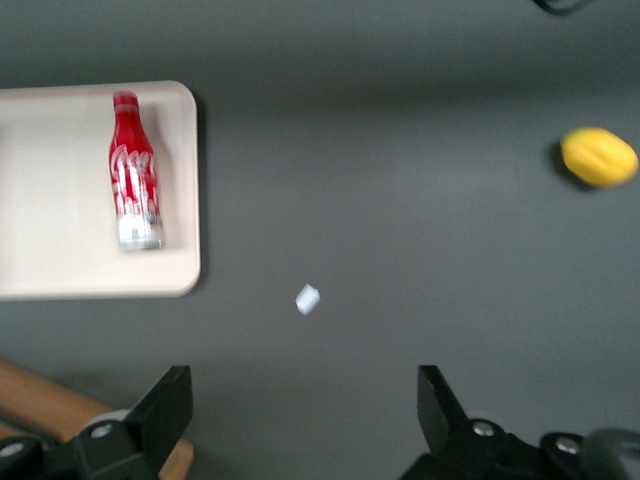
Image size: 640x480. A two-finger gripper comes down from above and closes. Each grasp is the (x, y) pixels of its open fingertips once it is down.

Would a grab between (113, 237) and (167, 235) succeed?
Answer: No

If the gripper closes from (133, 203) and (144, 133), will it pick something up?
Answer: No

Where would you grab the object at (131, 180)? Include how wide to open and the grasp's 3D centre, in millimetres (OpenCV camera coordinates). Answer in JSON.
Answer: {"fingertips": [[104, 170], [173, 166]], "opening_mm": 89, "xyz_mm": [-232, -90, 479]}

